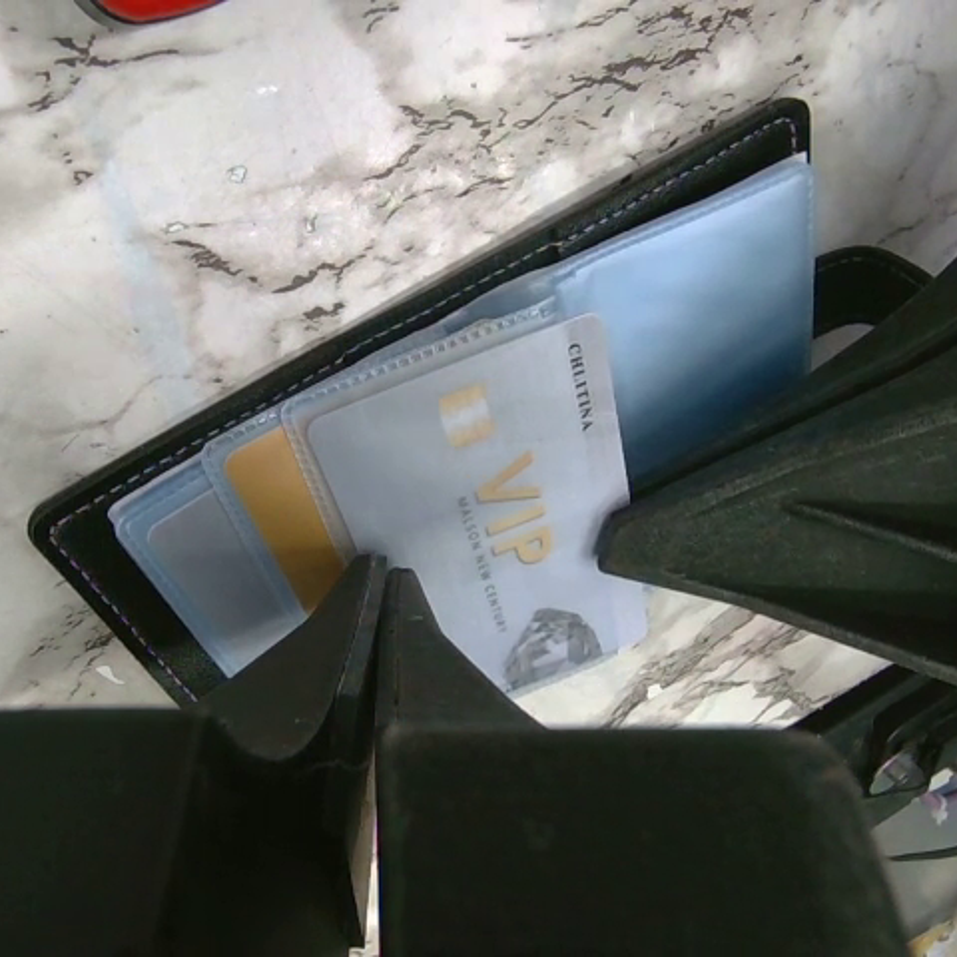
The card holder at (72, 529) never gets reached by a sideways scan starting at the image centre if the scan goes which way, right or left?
right
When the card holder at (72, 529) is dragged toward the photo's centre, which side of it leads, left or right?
right
